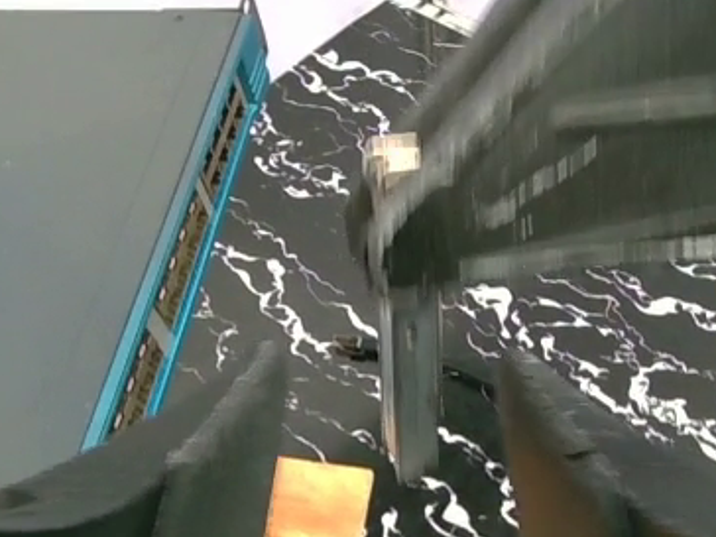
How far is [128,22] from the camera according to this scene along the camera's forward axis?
0.380 m

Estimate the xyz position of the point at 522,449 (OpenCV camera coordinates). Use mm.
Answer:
(27, 30, 125)

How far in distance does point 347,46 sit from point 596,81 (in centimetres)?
78.7

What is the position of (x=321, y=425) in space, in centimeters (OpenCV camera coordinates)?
(-2.7, 12.2, 59.7)

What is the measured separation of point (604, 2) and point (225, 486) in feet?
0.275

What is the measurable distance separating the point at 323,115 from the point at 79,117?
0.475m

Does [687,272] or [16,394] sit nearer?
[16,394]

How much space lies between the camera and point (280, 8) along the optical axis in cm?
79.6

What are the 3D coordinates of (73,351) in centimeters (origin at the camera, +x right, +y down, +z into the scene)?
(-10.0, 2.9, 27.7)

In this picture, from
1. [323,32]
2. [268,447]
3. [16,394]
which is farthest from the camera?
[323,32]

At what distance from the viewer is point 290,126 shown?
31.35 inches

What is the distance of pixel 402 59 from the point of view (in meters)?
0.841

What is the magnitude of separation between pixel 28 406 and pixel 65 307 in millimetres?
39

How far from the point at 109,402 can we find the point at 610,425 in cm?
20.2

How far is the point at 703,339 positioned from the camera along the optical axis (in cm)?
60.1

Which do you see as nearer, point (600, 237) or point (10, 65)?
point (600, 237)

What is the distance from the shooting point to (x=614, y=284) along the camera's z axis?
2.101 ft

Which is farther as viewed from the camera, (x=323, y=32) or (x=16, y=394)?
(x=323, y=32)

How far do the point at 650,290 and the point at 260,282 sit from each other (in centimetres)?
33.6

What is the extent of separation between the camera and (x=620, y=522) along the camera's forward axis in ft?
0.239

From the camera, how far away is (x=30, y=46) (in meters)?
0.380

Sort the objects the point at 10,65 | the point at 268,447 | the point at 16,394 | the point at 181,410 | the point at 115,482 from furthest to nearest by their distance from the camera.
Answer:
the point at 10,65 → the point at 16,394 → the point at 268,447 → the point at 181,410 → the point at 115,482

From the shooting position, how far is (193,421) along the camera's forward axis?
0.104 m
